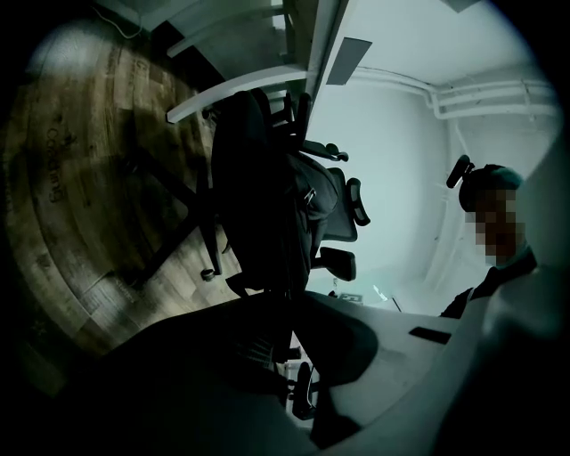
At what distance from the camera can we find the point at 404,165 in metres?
1.567

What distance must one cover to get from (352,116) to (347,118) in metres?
0.078

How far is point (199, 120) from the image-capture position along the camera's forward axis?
0.691m

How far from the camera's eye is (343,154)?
1.186m

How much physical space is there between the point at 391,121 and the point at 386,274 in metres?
2.947

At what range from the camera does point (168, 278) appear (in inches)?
16.61

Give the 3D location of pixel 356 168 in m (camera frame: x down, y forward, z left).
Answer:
(-0.817, 1.669, -1.002)

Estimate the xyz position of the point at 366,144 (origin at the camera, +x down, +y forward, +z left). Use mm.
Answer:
(-1126, 1506, -1111)

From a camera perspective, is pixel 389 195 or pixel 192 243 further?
pixel 389 195

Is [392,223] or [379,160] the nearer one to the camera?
[379,160]

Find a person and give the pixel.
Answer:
[494,280]

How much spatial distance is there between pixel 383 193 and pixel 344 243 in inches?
40.82

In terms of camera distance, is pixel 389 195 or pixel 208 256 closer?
pixel 208 256

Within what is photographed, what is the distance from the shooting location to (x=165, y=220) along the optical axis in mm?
450

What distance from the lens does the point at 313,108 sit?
133.3cm

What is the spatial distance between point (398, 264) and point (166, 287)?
3.600 metres

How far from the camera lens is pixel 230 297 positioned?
0.848m

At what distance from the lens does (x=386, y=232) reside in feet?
6.795
